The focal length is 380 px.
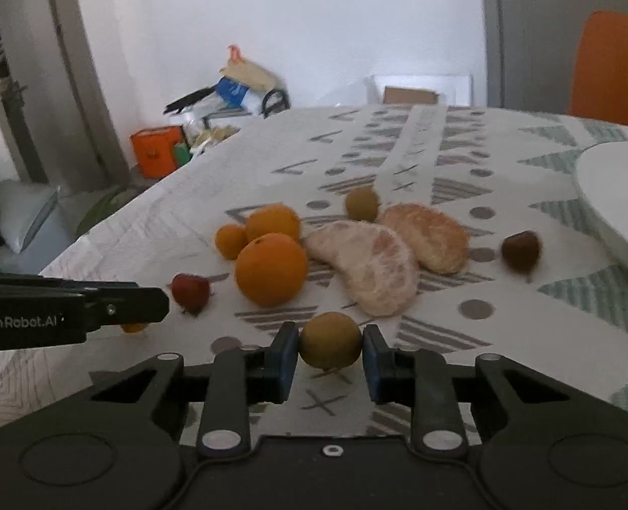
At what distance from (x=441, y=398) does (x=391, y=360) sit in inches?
1.18

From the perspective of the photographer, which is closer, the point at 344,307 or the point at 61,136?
the point at 344,307

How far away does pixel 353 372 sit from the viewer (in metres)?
0.17

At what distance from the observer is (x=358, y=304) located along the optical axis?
205 millimetres

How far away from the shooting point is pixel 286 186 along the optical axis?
32.6 centimetres

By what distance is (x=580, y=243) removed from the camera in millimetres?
199

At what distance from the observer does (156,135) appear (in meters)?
2.19

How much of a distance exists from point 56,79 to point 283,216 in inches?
111.40

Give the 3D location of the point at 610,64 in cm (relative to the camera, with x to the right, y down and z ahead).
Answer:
(52.0, -33.3, 44.6)

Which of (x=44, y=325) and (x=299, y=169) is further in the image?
(x=299, y=169)

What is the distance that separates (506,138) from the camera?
0.34 meters

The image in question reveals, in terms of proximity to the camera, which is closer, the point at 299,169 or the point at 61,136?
the point at 299,169

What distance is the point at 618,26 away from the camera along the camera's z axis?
425 millimetres

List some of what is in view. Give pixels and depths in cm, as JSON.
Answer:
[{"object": "greenish fruit", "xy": [330, 341], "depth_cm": 12.8}]

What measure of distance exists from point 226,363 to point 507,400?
0.07 m

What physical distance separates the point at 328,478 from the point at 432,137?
1.225 ft

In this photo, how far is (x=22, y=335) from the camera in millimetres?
100

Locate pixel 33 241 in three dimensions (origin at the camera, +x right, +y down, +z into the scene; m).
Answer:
(-1.141, -0.042, 1.216)
